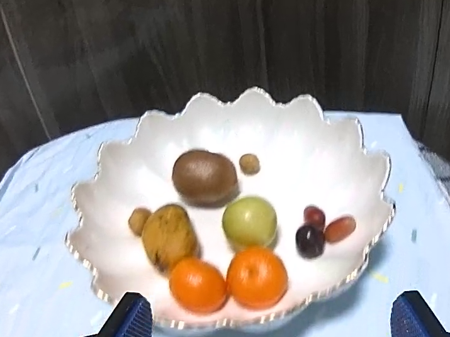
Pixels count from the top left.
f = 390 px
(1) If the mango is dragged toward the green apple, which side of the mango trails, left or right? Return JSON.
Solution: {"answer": "left"}
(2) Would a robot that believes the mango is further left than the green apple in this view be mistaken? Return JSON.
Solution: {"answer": "no"}
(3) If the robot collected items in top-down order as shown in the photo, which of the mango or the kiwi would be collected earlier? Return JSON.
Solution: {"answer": "the kiwi"}
